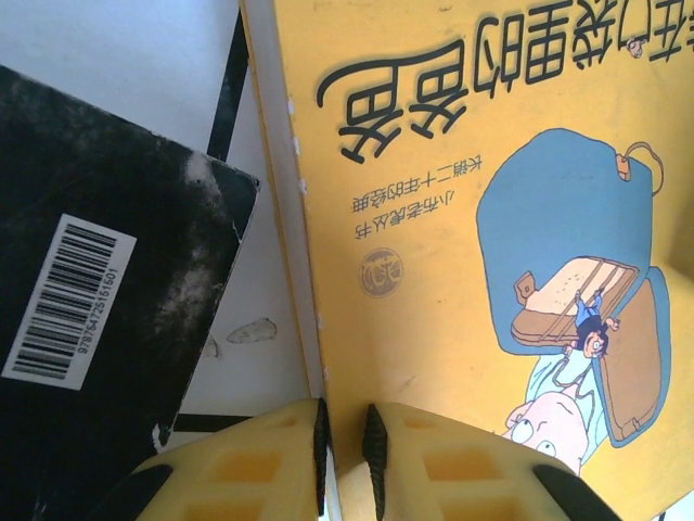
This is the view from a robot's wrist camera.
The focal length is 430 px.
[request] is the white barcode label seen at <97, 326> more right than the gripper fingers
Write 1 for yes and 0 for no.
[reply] 0
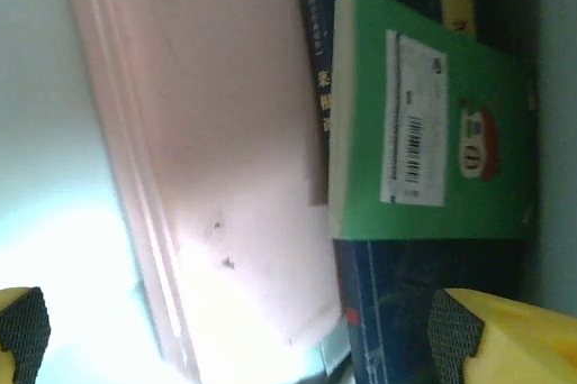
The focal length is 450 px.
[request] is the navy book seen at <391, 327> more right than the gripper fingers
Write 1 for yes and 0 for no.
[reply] 1
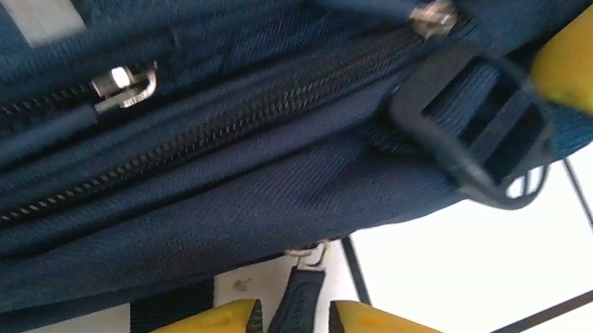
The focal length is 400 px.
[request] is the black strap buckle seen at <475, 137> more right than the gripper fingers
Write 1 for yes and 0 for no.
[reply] 1
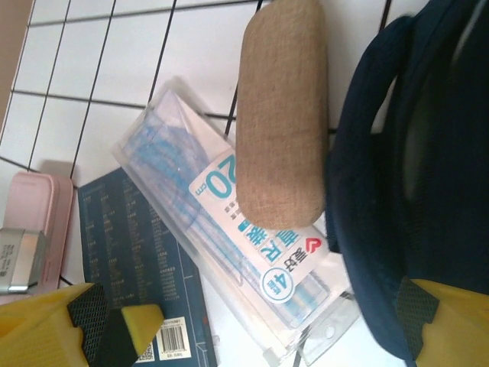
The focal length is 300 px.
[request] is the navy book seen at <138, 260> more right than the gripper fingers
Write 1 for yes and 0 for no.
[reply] 0
